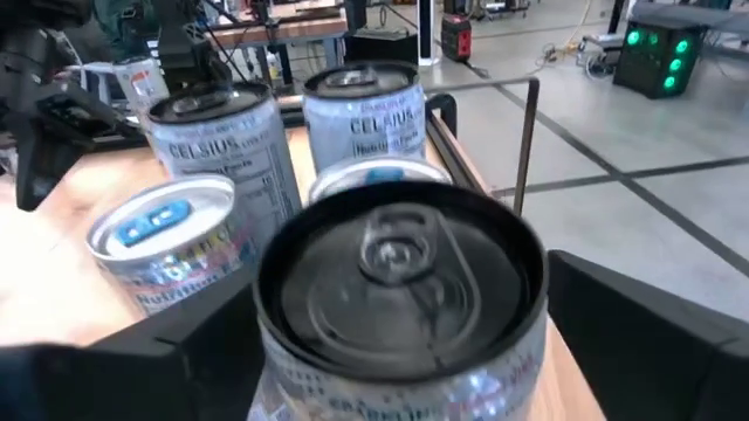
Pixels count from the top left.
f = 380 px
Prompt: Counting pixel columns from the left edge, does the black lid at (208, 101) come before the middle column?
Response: Yes.

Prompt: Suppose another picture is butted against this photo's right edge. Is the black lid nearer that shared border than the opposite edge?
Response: No.

